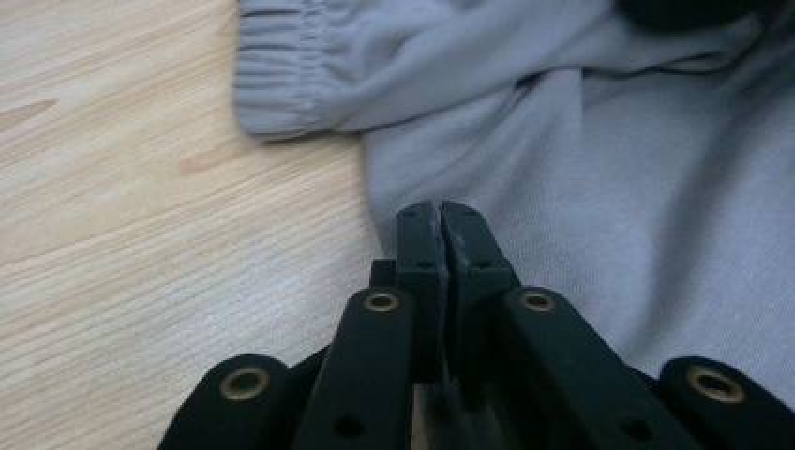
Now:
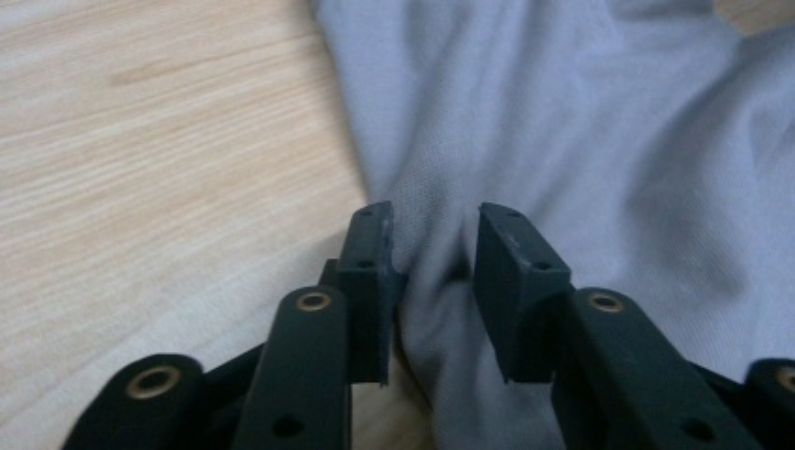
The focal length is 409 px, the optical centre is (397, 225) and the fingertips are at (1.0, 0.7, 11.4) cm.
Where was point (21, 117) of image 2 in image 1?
[95, 215]
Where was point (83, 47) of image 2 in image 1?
[152, 125]
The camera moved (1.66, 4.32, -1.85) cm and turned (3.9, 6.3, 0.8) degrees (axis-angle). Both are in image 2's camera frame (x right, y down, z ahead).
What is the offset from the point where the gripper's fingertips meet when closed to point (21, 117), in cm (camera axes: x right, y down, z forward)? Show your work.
Match in image 1: (95, 215)
Lens distortion: small
With the camera's turn undone = (95, 215) rotated by (-3.9, -6.3, -0.8) degrees = (19, 248)
Shift in y = 248 − 117 = 131 px
Pixels from centre = 248 − 225 = 23 px
Depth = (focal length × move down − pixels from centre × move ahead) ÷ shift = (409 × 4.32 − 23 × (-1.85)) ÷ 131 = (1766.88 − (-42.55)) ÷ 131 = 1809.43 ÷ 131 = 13.8 cm
Right of the camera = (x − centre x) × depth ÷ focal length = (21 − 397) × 13.8 ÷ 409 = -12.7 cm
Down from the camera = (y − centre y) × depth ÷ focal length = (117 − 225) × 13.8 ÷ 409 = -3.6 cm
Offset = (right, down, depth) − fingertips = (-12.7, -3.6, 13.8) − (1.0, 0.7, 11.4) = (-13.7, -4.3, 2.4) cm
Would closing now pinch that exact spot? no
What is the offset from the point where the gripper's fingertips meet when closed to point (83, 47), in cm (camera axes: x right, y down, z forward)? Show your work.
Match in image 1: (152, 125)
Lens distortion: small
With the camera's turn undone = (152, 125) rotated by (-3.9, -6.3, -0.8) degrees = (89, 152)
Shift in y = 152 − 47 = 105 px
Pixels from centre = 152 − 225 = -73 px
Depth = (focal length × move down − pixels from centre × move ahead) ÷ shift = (409 × 4.32 − (-73) × (-1.85)) ÷ 105 = (1766.88 − 135.05) ÷ 105 = 1631.83 ÷ 105 = 15.5 cm
Right of the camera ≈ -12.0 cm
Down from the camera ≈ -6.9 cm
Offset = (right, down, depth) − fingertips = (-12.0, -6.9, 15.5) − (1.0, 0.7, 11.4) = (-13.0, -7.6, 4.1) cm
Would closing now pinch that exact spot? no
